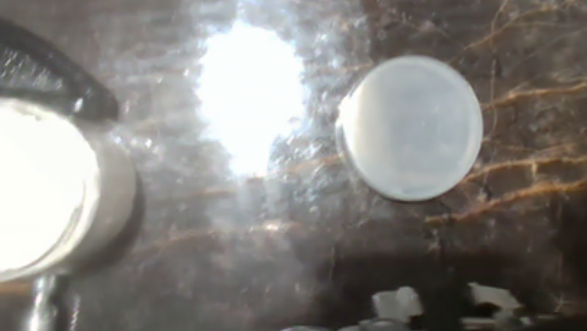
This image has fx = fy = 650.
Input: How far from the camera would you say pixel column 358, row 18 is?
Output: ~31.0 cm.
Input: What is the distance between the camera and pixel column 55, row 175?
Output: ~23.3 cm.
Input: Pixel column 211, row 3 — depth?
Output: ~30.9 cm.
